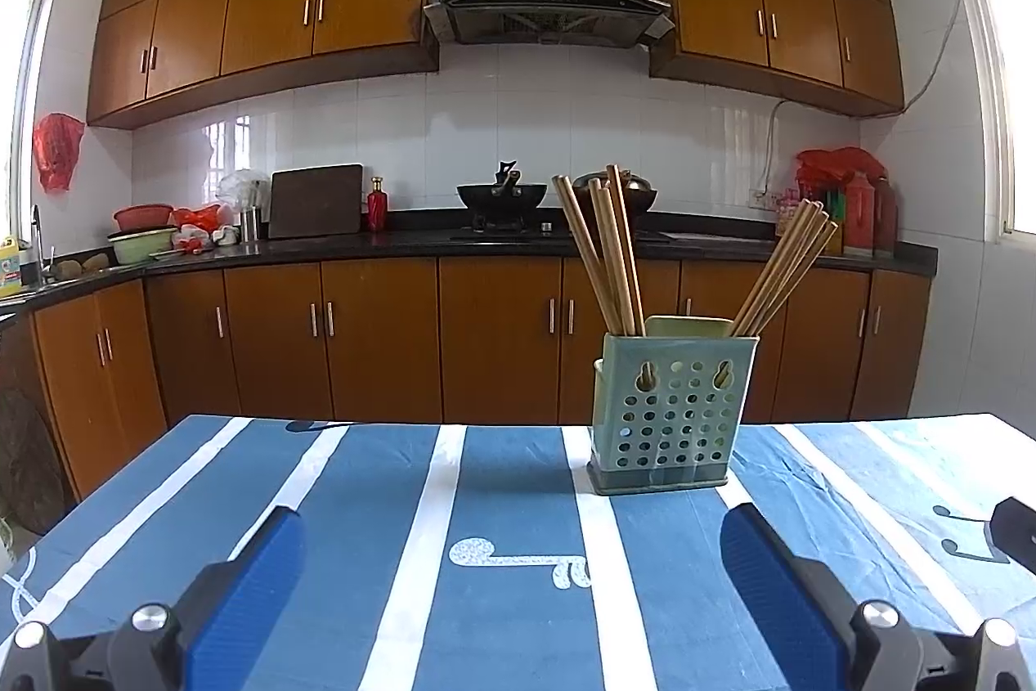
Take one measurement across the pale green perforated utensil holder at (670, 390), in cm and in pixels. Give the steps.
Physical size ≈ 15.7 cm
Opposite edges: (666, 489), (678, 317)
Size in pixels = sqrt((678 - 666)^2 + (489 - 317)^2) = 172 px
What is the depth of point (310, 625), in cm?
26.7
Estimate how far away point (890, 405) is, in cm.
168.9
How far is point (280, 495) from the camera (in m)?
0.409
